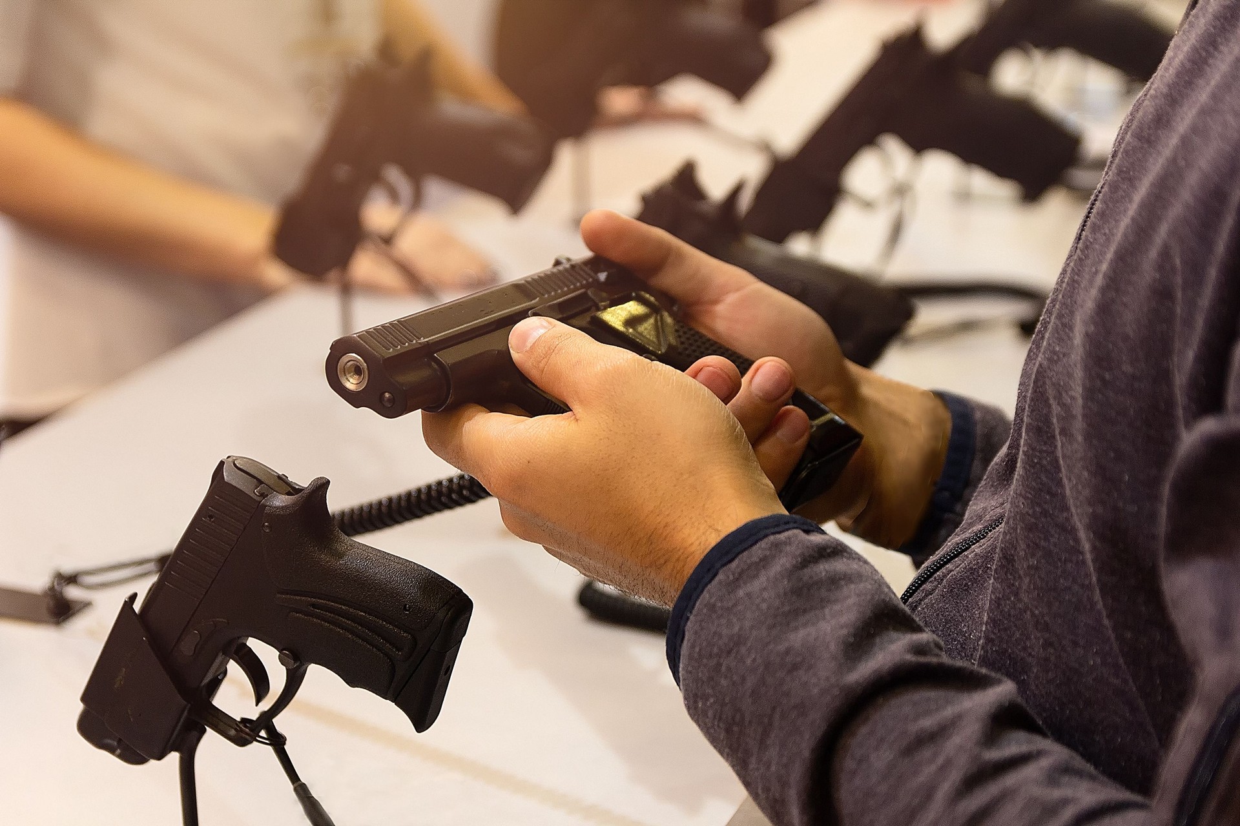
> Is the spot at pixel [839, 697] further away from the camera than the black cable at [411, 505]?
No
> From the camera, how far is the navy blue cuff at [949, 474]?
~60.8 cm
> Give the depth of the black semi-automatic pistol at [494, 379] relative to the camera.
~51.3 cm
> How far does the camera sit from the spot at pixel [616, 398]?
~47.1 cm
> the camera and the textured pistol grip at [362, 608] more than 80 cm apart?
No
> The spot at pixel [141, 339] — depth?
~90.7 cm
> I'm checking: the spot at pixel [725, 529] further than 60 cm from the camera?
No
